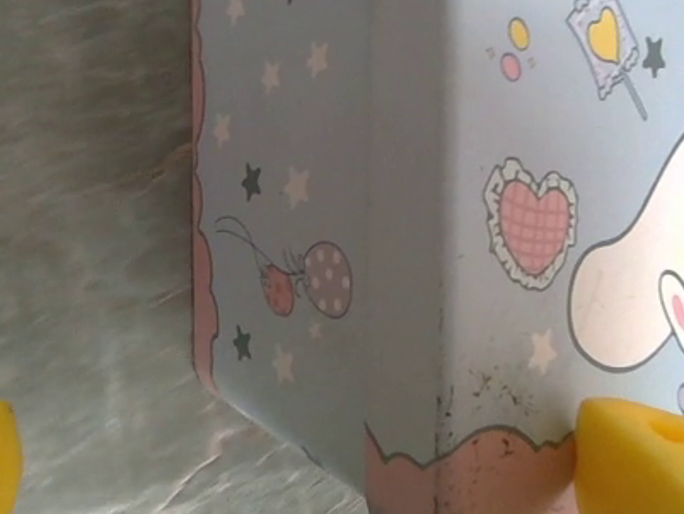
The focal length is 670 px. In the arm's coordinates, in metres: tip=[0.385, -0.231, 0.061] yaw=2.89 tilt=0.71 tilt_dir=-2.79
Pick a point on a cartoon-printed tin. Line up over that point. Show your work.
Cartoon-printed tin: pixel (514, 21)
Spot straight below the gripper: (288, 433)
Offset right in the picture ≈ 0.018 m
Offset up in the picture ≈ 0.054 m
Picture right, in the arm's axes = (cos(yaw), sin(yaw)) = (cos(2.89), sin(2.89)) = (-0.969, 0.249)
Picture up, in the arm's axes = (-sin(yaw), cos(yaw)) = (-0.249, -0.969)
Move = offset right × picture right + offset up × picture up = 0.018 × (-0.969, 0.249) + 0.054 × (-0.249, -0.969) = (-0.031, -0.048) m
Goal = tip + move = (0.385, -0.231) + (-0.031, -0.048) = (0.354, -0.279) m
Length of the move = √((-0.031)² + (-0.048)²) = 0.057 m
Already lined up (within 0.02 m)? 0.057 ≥ 0.02, so no
